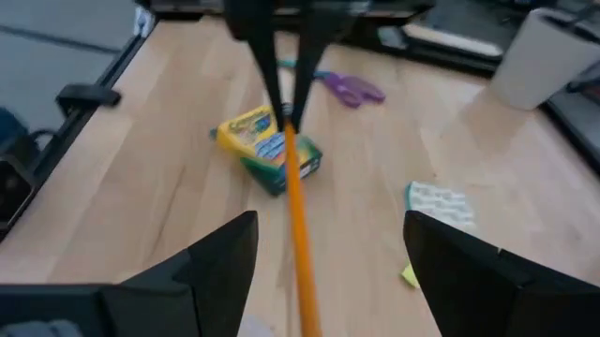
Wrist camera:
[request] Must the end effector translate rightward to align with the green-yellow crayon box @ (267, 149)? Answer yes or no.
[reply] No
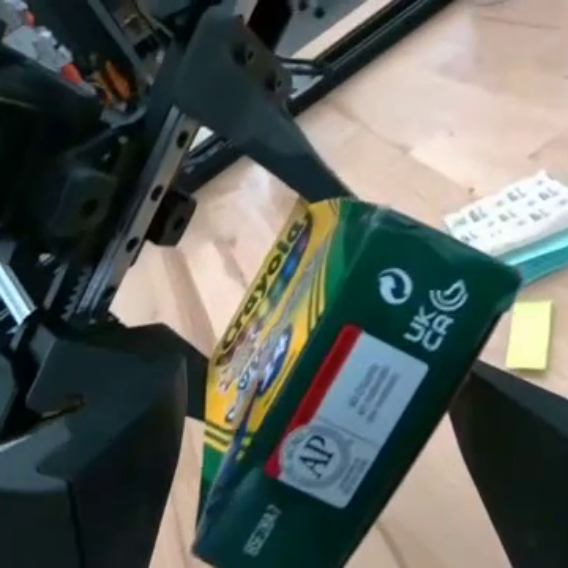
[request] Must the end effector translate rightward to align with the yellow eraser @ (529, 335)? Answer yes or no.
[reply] Yes
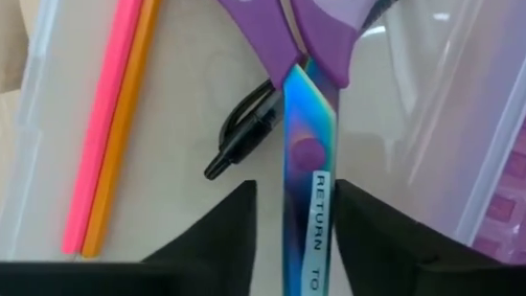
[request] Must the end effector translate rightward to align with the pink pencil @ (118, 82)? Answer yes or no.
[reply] No
